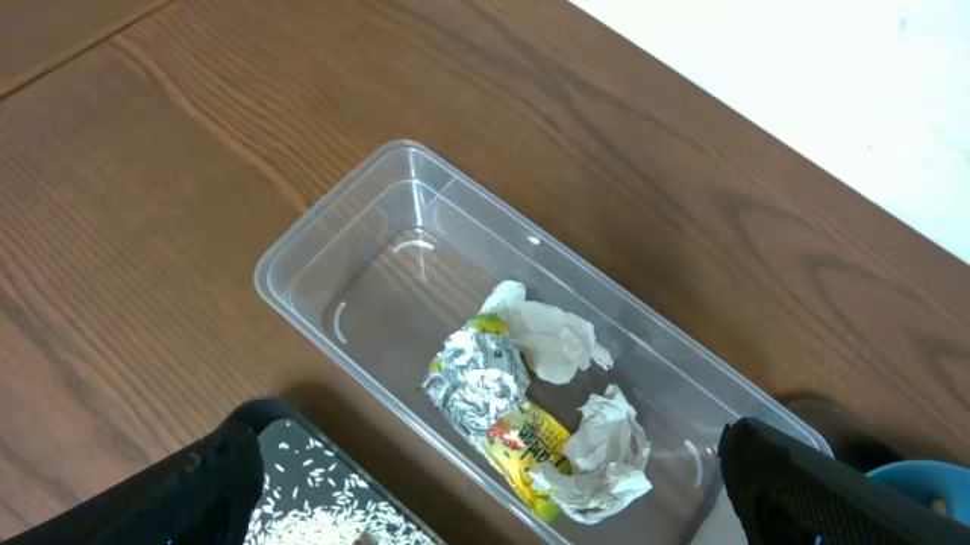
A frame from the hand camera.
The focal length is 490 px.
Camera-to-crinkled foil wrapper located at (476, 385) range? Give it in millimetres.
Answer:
316
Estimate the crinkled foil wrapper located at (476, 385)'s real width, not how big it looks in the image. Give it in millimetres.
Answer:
64
